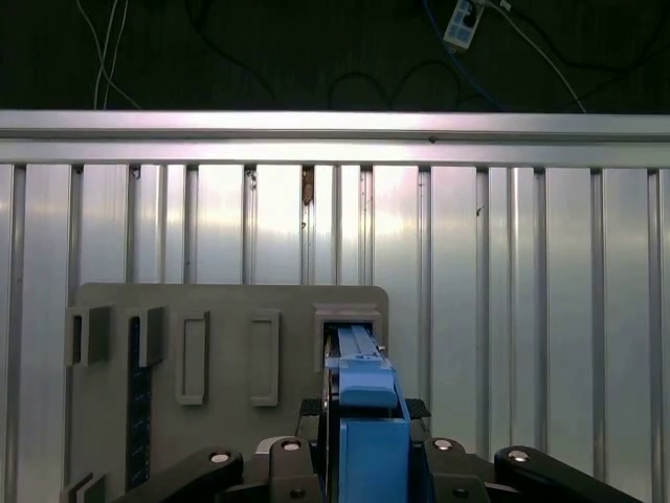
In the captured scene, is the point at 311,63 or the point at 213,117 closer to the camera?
the point at 213,117

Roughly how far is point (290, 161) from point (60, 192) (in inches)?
6.32

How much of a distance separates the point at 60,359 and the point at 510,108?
1.180 meters

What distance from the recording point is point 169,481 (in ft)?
0.314

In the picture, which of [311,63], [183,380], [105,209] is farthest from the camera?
[311,63]

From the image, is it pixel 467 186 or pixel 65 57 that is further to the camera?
pixel 65 57

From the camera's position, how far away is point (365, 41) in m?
1.123

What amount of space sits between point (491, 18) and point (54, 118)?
3.906 feet

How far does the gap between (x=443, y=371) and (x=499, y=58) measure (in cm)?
111.7

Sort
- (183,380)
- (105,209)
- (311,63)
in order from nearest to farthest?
(183,380)
(105,209)
(311,63)

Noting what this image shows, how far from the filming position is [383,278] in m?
0.283

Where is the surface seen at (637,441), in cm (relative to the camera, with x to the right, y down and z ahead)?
(20.8, 12.6, 28.0)

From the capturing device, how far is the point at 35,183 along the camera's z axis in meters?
0.284

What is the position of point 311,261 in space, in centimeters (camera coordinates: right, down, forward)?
(-1.4, 0.4, 28.6)

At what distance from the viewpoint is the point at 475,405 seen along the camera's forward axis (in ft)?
0.921

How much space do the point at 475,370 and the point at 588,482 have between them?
0.190 meters

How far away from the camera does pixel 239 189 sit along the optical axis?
285 millimetres

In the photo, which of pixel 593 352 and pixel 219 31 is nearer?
pixel 593 352

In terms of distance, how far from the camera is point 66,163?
0.939ft

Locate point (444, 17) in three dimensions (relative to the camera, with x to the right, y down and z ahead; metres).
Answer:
(0.305, -0.652, 1.124)

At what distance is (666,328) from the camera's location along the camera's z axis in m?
0.283

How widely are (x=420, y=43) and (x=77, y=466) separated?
118.6 centimetres

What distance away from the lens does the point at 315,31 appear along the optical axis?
112.4 centimetres
